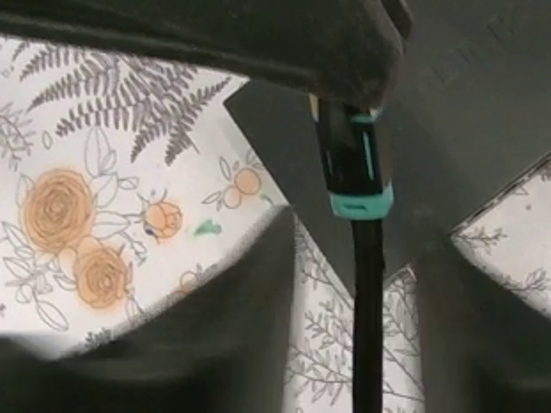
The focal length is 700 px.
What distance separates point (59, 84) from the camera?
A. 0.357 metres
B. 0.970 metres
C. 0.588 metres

A. 0.357 metres

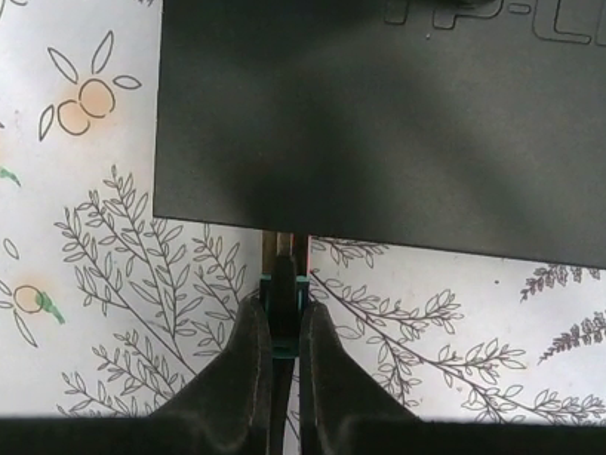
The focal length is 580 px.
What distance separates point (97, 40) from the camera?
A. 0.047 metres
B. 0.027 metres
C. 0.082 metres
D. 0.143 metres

D. 0.143 metres

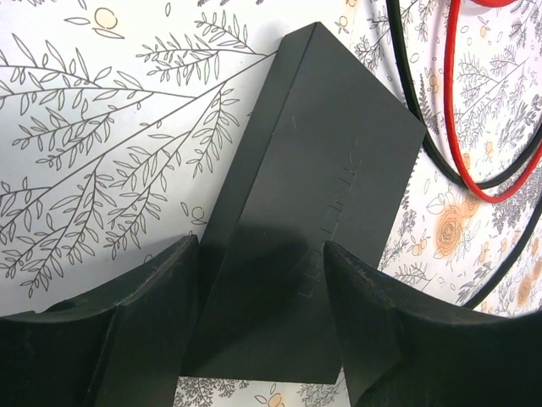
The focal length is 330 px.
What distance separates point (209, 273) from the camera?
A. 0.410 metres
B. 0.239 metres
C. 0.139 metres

C. 0.139 metres

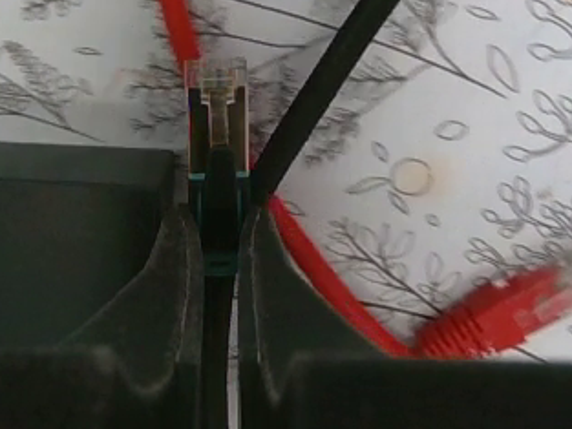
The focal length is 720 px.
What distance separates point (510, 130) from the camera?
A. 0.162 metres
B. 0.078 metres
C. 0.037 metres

A. 0.162 metres

